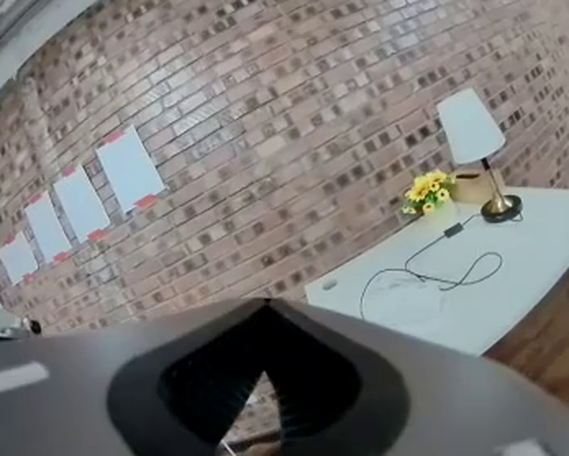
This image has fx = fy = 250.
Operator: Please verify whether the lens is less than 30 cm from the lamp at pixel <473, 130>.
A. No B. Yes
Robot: A. No
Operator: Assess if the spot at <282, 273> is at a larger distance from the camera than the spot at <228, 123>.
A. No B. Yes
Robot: B. Yes
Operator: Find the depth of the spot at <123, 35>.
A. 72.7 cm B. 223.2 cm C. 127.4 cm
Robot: A. 72.7 cm
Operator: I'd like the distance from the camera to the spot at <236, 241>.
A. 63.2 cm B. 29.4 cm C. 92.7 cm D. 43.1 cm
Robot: C. 92.7 cm
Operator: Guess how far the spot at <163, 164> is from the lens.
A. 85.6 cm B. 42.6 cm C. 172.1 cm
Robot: A. 85.6 cm
